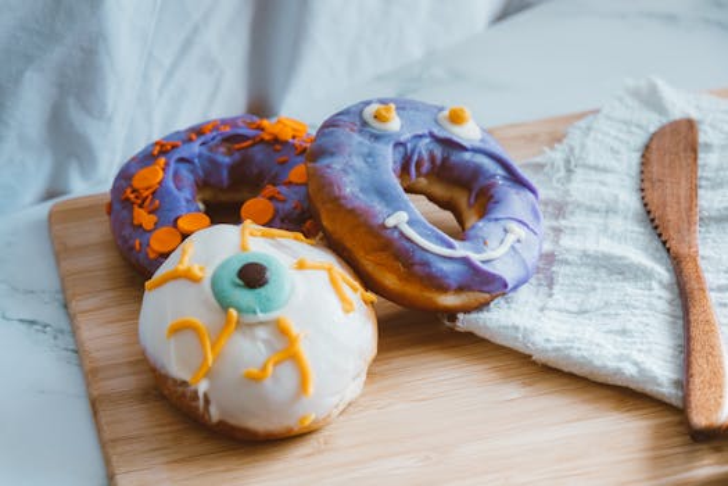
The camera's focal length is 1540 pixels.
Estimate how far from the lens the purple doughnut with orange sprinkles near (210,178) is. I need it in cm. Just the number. 66.8
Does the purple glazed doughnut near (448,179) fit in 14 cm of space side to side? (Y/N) Y
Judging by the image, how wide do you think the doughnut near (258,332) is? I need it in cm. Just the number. 8.6
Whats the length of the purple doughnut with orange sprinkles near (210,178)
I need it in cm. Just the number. 9.3
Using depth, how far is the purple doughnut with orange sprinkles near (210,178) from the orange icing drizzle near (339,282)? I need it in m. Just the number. 0.111
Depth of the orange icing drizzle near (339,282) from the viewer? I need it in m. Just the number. 0.583
